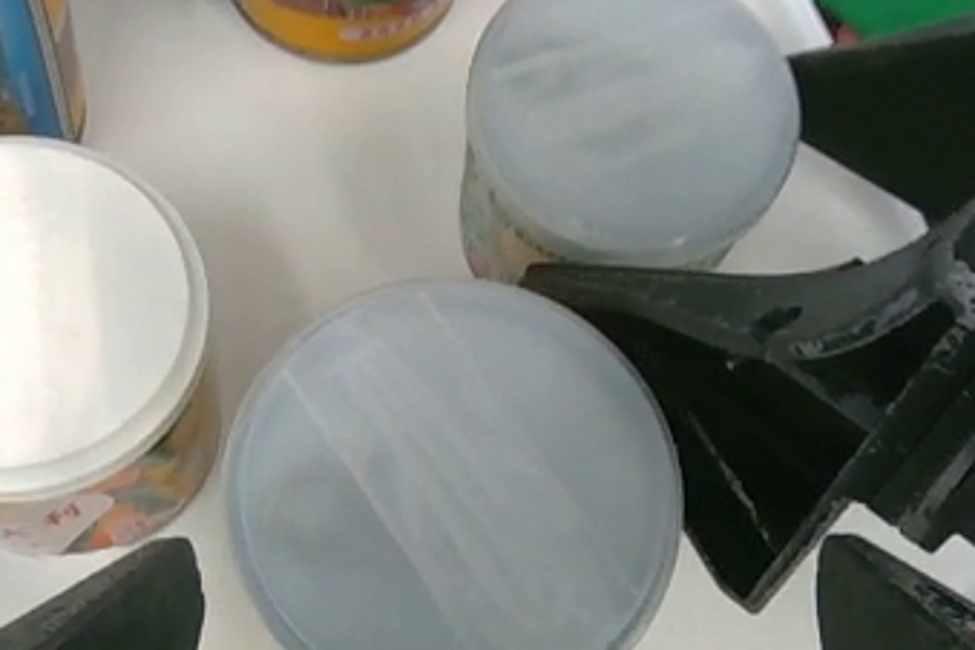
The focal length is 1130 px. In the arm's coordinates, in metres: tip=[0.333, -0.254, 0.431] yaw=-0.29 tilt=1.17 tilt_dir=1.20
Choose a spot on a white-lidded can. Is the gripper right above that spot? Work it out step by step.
White-lidded can: at (7, 297)
Spot straight below the gripper: (476, 578)
Offset right in the picture: about -0.076 m
Offset up in the picture: about 0.046 m
Picture right, in the arm's axes = (cos(yaw), sin(yaw)) = (cos(-0.29), sin(-0.29)) = (0.958, -0.286)
Picture up, in the arm's axes = (-sin(yaw), cos(yaw)) = (0.286, 0.958)
Move = offset right * picture right + offset up * picture up = -0.076 * (0.958, -0.286) + 0.046 * (0.286, 0.958) = (-0.060, 0.066) m
Goal = tip + move = (0.333, -0.254) + (-0.060, 0.066) = (0.273, -0.188) m
Length of the move = sqrt((-0.060)^2 + 0.066^2) = 0.089 m
Lined up (within 0.02 m)? 0.089 >= 0.02, so no
